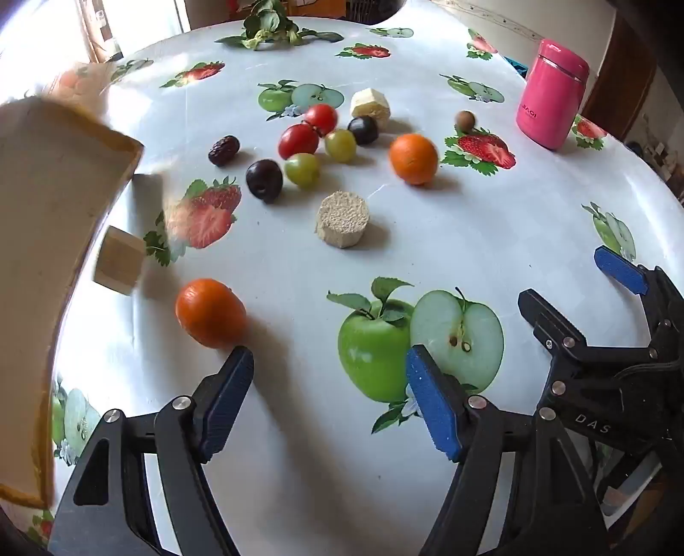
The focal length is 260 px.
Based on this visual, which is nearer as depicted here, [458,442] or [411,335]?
[458,442]

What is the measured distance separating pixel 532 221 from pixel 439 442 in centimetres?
17.5

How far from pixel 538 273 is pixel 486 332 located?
0.210 feet

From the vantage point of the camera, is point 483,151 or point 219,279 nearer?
point 219,279

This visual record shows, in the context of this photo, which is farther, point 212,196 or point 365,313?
point 212,196

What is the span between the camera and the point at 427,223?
0.160 m

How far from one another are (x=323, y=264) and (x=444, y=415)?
106 millimetres

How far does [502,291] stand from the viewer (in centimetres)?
13.3

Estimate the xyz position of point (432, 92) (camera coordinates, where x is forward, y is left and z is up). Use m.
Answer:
(0.246, -0.128, 0.233)

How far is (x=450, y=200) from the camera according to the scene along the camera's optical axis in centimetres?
16.7

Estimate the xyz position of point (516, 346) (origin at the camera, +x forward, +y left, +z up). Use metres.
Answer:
(0.116, -0.105, -0.037)

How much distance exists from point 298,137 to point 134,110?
291mm

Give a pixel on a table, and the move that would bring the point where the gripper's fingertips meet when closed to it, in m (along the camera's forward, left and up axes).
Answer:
(428, 265), offset (0.015, -0.058, 0.043)

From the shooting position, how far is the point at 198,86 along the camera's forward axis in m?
0.247

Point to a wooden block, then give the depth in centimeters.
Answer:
(120, 266), 12.6 centimeters

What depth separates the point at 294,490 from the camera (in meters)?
0.096

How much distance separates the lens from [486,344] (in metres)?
0.120

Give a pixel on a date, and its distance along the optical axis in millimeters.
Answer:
(223, 150), 189 millimeters

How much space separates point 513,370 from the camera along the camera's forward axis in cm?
11.1

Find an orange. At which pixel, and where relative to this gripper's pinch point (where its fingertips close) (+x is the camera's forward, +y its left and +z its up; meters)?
[414,158], offset (0.024, -0.056, 0.115)

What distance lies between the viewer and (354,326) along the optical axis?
0.133 meters
